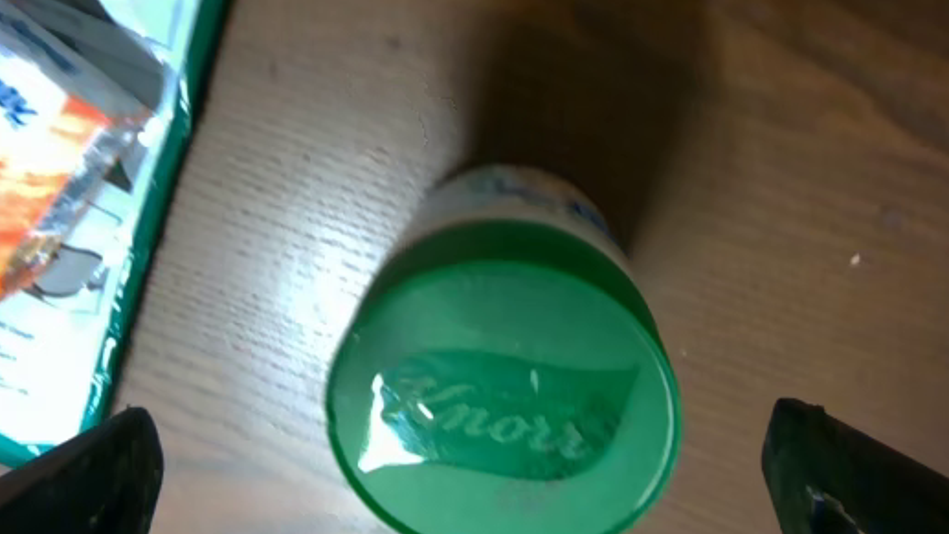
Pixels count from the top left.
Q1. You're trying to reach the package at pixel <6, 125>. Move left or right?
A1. I'd say left.

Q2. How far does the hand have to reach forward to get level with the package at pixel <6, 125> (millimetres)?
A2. Approximately 75 mm.

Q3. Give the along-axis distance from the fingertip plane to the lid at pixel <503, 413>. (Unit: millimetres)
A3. About 13 mm along the axis.

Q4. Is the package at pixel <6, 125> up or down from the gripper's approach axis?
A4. Move up.

